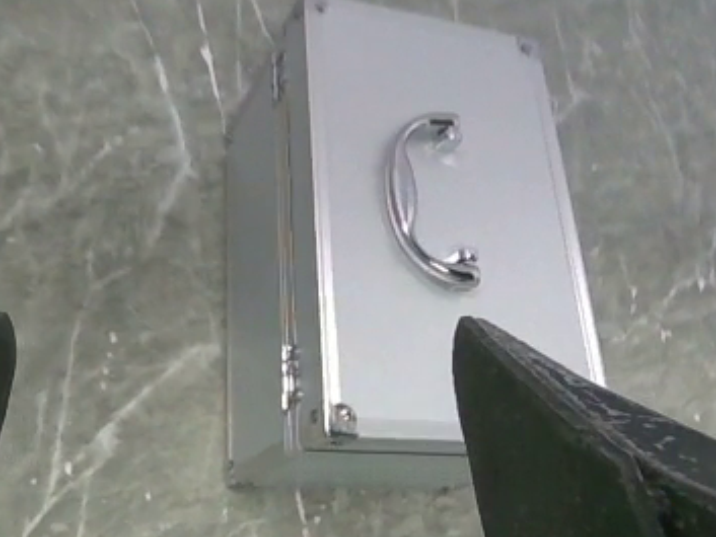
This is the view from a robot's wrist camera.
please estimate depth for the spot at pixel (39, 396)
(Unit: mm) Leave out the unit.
449
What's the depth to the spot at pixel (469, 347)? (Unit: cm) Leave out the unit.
14.6
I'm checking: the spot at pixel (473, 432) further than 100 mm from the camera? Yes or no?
yes
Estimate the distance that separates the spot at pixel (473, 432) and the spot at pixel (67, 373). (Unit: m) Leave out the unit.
0.374
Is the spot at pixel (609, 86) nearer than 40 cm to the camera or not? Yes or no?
no
